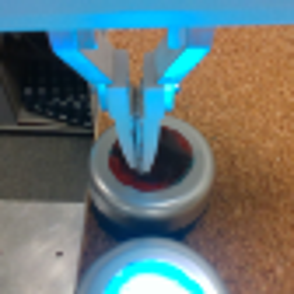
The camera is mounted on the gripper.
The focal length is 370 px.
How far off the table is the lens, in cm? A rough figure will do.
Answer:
19cm.
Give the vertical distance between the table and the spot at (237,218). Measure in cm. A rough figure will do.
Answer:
0cm.
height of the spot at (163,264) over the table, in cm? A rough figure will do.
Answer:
4cm.
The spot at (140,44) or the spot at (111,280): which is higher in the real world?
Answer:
The spot at (111,280).
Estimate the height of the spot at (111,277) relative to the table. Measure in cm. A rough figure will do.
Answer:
4cm.
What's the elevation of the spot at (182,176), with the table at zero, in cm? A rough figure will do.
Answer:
4cm.
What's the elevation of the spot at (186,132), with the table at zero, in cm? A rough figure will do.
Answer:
4cm.
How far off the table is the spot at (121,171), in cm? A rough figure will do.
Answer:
4cm.
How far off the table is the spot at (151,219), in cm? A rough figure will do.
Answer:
3cm.
